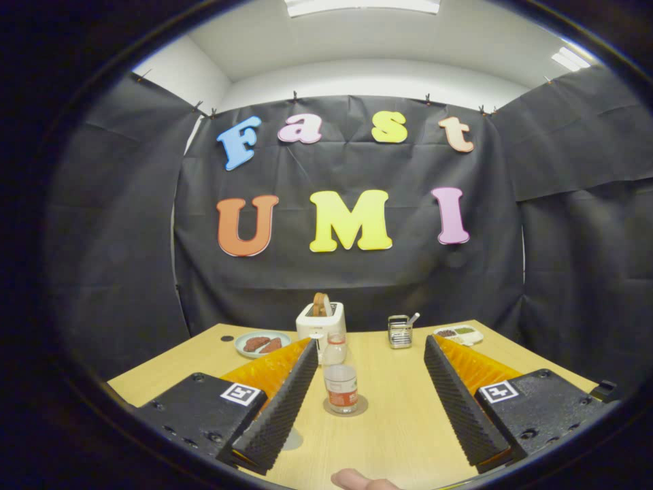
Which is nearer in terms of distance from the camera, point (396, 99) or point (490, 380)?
point (490, 380)

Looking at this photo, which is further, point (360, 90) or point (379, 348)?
point (360, 90)

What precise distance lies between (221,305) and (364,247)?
2.470 ft

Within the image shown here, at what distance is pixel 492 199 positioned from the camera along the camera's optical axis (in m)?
0.875

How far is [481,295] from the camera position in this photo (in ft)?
2.710

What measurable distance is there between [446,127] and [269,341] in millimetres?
1435

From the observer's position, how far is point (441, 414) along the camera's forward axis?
0.863ft

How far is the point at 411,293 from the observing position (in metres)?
0.864

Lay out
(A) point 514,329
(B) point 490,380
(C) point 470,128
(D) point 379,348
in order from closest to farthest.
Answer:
(B) point 490,380
(D) point 379,348
(A) point 514,329
(C) point 470,128

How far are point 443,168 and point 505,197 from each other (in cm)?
38.9

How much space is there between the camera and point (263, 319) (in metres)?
0.931

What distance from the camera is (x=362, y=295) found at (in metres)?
0.880

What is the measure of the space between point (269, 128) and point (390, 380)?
1.357 m

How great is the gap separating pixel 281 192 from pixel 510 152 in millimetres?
1267

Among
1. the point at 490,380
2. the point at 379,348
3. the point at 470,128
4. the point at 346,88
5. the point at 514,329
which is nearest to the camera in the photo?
the point at 490,380

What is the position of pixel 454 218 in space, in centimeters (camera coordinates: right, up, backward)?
(56.4, 14.2, -87.7)

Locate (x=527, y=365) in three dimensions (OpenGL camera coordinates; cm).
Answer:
(50.1, -36.6, -31.1)

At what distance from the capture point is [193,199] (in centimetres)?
103.7

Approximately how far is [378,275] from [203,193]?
101.2 cm

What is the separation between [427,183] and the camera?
922 mm

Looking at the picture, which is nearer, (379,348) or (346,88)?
(379,348)

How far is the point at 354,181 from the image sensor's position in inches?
37.97

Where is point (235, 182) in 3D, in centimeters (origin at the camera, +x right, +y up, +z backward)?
(-47.8, 35.8, -103.3)
